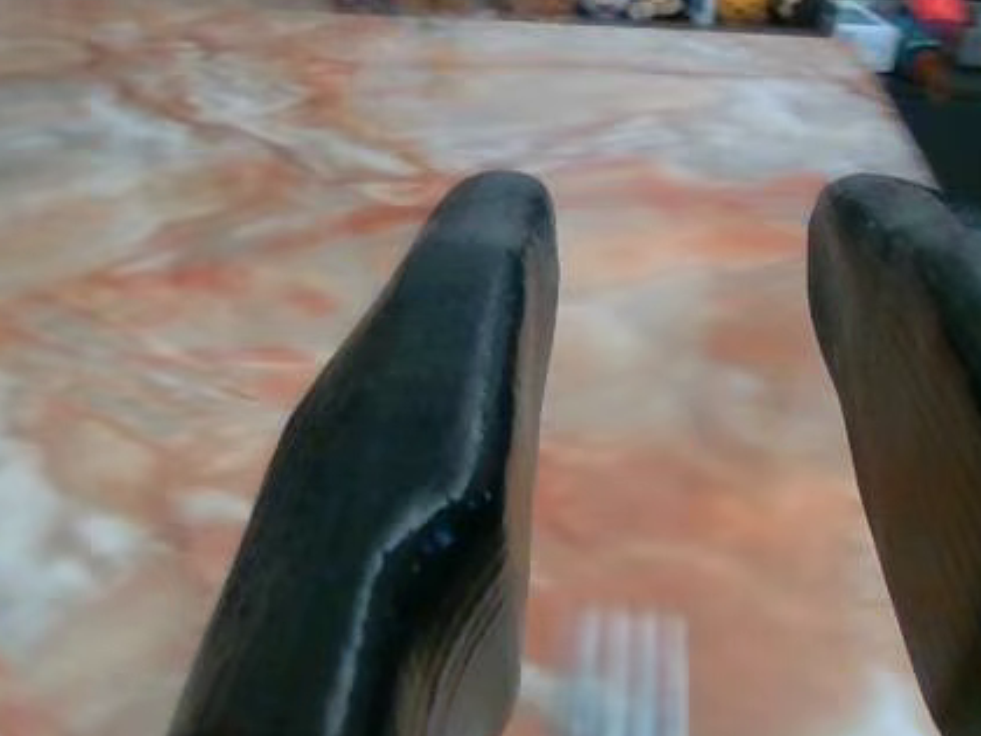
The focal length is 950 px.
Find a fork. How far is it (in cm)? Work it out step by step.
Location: (629, 671)
Edges: (566, 694), (687, 701)
Apparent size = sqrt((687 - 566)**2 + (701 - 694)**2) = 121 px
Physical size ~ 2.6 cm
Depth = focal length * physical size / apparent size = 950 * 2.6 / 121 = 20.4 cm
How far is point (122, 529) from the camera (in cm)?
25.8
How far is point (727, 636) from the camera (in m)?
0.222
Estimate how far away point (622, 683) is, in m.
0.210
